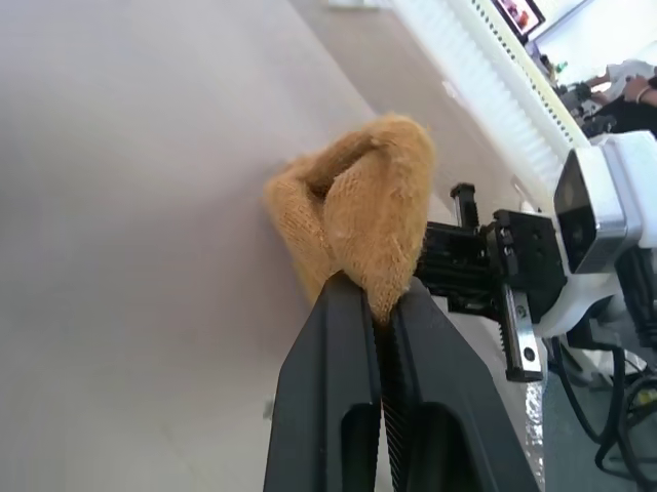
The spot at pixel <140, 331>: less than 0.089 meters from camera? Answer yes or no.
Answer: no
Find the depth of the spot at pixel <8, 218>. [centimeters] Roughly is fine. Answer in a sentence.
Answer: Measured from the camera, the spot at pixel <8, 218> is 12 centimeters away.
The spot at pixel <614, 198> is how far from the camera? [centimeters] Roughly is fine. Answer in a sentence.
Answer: Looking through the camera, the spot at pixel <614, 198> is about 14 centimeters away.
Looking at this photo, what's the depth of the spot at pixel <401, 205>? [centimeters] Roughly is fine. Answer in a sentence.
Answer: The spot at pixel <401, 205> appears at a camera distance of 8 centimeters.
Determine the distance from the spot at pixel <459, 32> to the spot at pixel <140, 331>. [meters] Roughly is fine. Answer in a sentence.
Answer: As the crow flies, the spot at pixel <459, 32> to the spot at pixel <140, 331> is 0.31 meters.
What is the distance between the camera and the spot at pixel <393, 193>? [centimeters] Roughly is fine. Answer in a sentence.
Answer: From where the picture was taken, the spot at pixel <393, 193> is about 8 centimeters away.
